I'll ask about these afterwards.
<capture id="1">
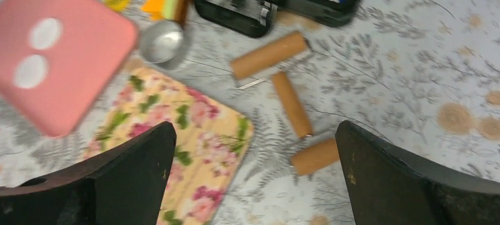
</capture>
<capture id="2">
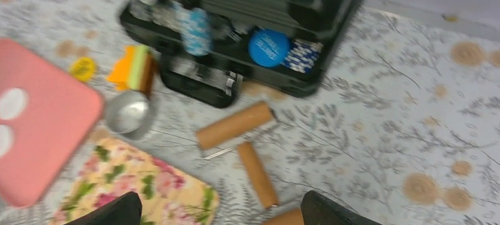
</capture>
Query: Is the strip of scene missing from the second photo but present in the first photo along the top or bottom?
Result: Bottom.
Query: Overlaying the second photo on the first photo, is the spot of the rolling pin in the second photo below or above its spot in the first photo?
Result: Below.
